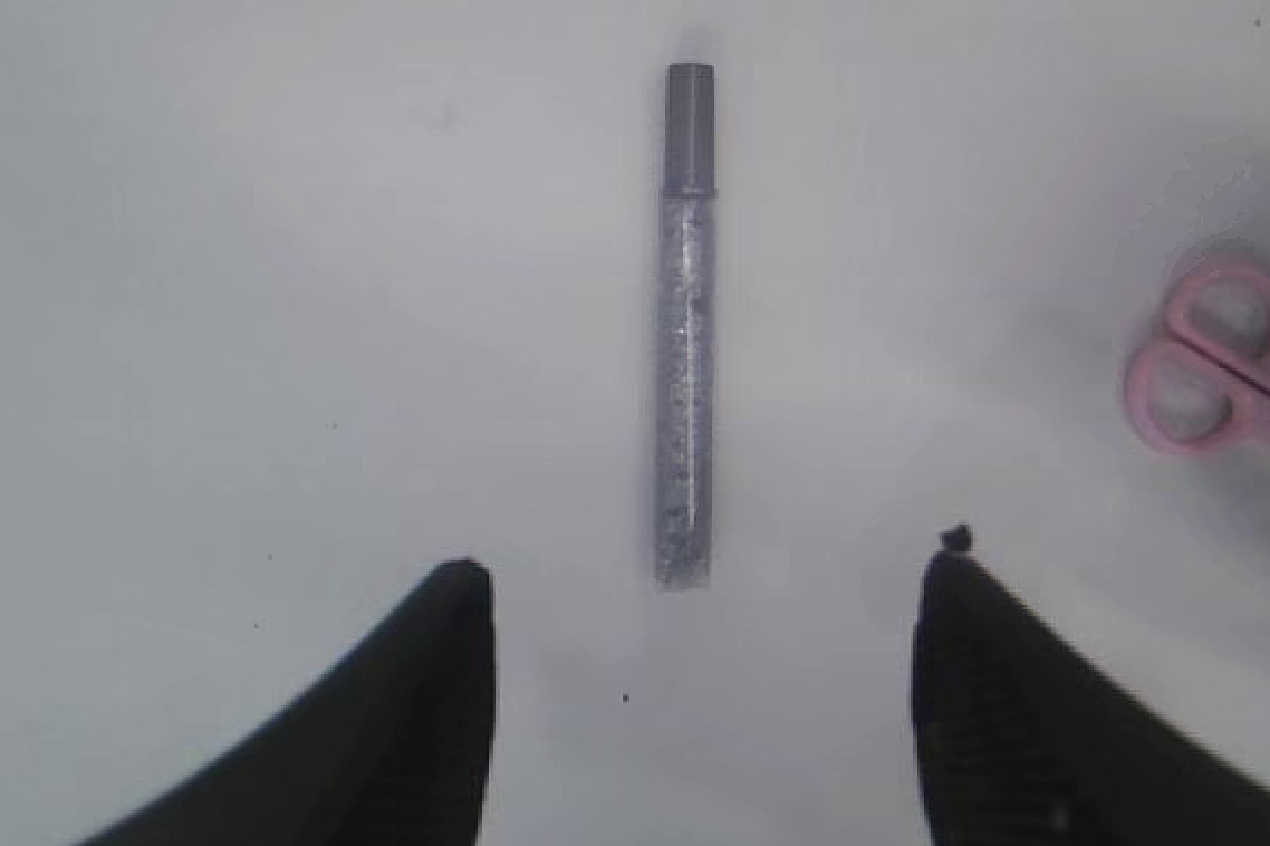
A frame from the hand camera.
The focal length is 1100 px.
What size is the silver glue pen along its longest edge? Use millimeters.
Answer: 127 millimetres
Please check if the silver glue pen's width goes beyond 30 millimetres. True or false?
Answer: False
